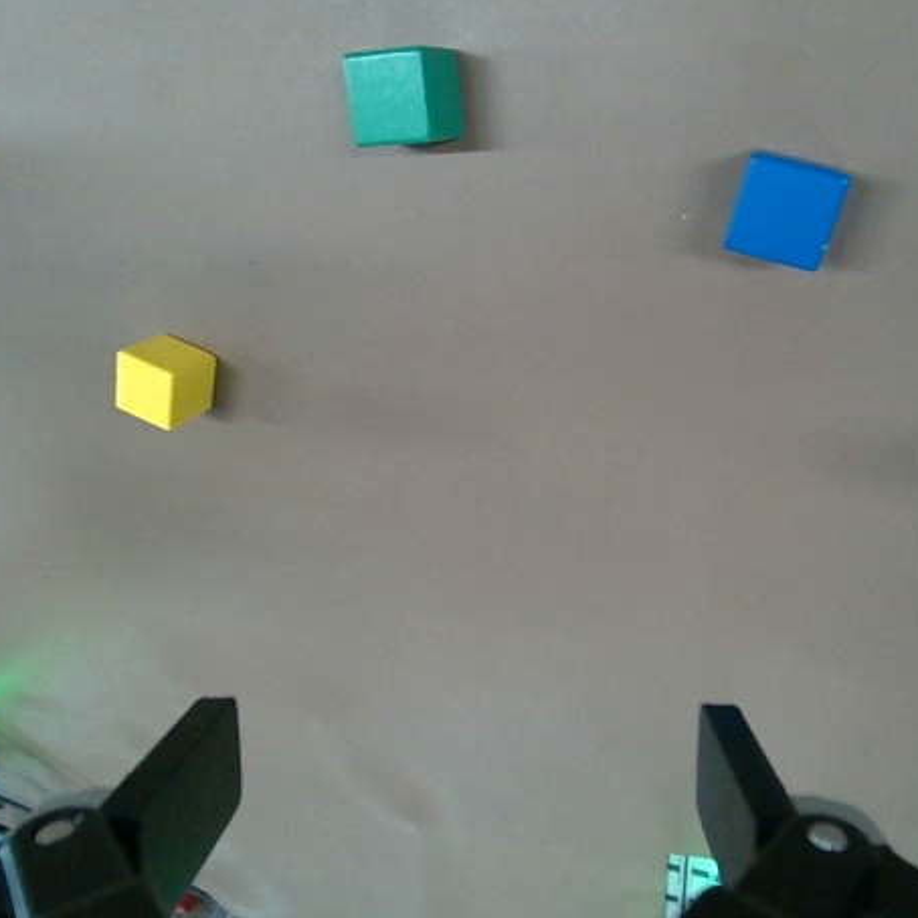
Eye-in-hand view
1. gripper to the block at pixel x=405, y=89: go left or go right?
left
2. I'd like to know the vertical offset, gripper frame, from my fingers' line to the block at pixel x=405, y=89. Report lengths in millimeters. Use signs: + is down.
-217
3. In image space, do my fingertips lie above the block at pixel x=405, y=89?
no
